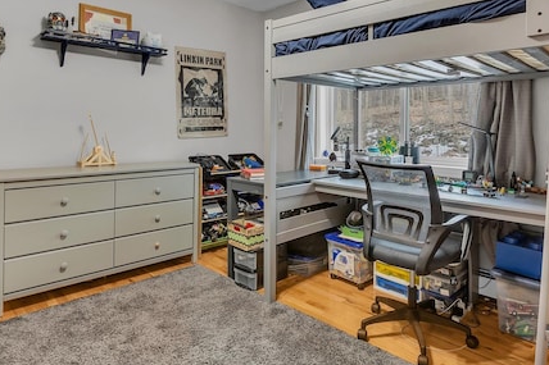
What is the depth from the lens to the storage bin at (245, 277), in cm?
284.6
